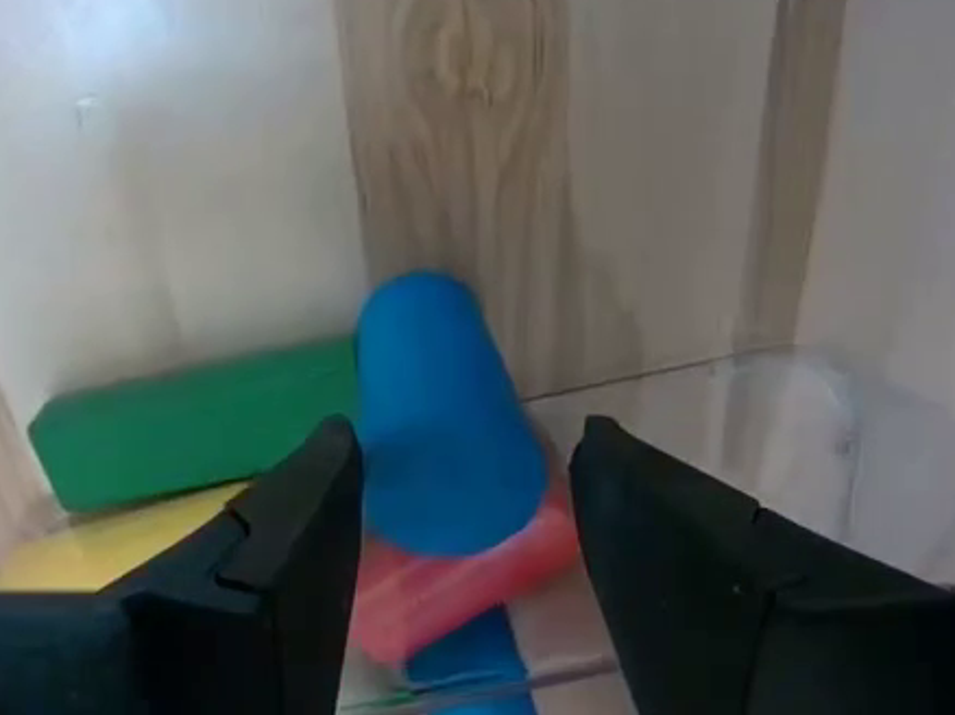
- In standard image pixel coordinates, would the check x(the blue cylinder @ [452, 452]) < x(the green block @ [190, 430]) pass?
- No
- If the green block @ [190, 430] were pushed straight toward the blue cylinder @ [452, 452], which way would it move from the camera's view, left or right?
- Right
